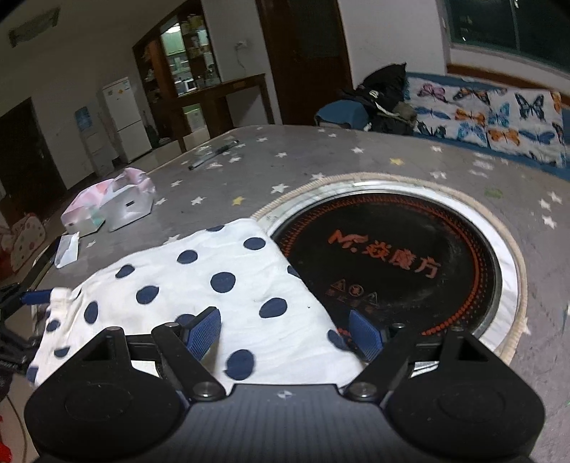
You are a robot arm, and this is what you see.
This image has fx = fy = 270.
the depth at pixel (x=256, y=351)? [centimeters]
13.6 cm
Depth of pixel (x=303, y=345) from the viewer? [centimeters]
13.9 cm
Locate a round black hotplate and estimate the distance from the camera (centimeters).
(x=392, y=264), 23.2 cm
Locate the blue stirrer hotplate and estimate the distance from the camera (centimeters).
not in the image
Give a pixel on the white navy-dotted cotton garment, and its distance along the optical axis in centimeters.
(x=212, y=281), 17.5 cm
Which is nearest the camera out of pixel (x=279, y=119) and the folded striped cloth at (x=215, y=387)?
no folded striped cloth visible
